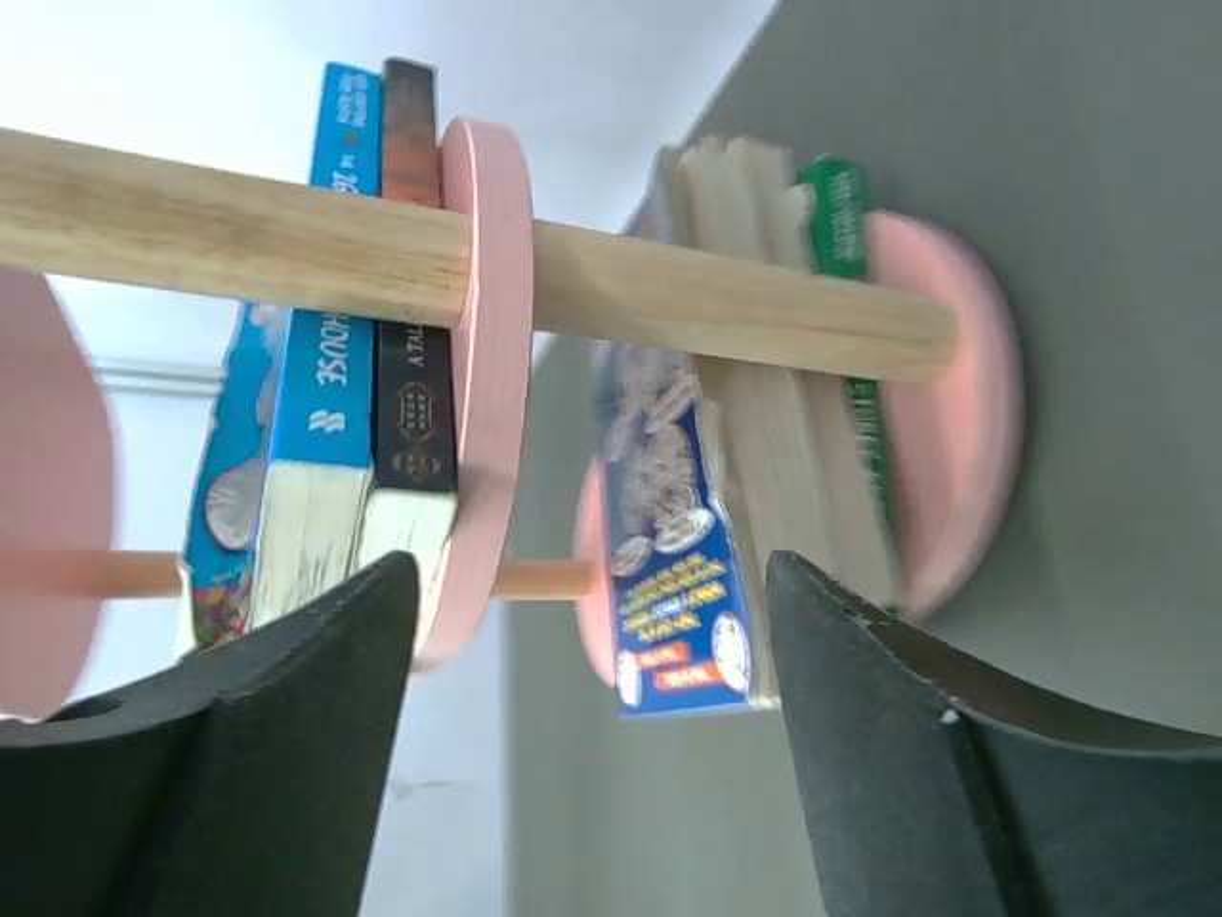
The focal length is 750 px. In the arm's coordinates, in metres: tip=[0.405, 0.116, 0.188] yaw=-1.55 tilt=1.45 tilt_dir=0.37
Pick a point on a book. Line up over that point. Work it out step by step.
Book: pixel (319, 449)
Spot straight below the gripper: (1172, 608)
Gap right in the picture ≈ -0.032 m
Gap up in the picture ≈ 0.028 m
Picture right, in the arm's axes = (cos(yaw), sin(yaw)) = (cos(-1.55), sin(-1.55)) = (0.021, -1.000)
Picture up, in the arm's axes = (-sin(yaw), cos(yaw)) = (1.000, 0.021)
Move = gap right * picture right + gap up * picture up = -0.032 * (0.021, -1.000) + 0.028 * (1.000, 0.021) = (0.027, 0.033) m
New position = tip + move = (0.405, 0.116) + (0.027, 0.033) = (0.432, 0.149) m
Distance to move = sqrt(0.027^2 + 0.033^2) = 0.043 m
Lined up before the move (within 0.02 m)? 0.043 >= 0.02, so no
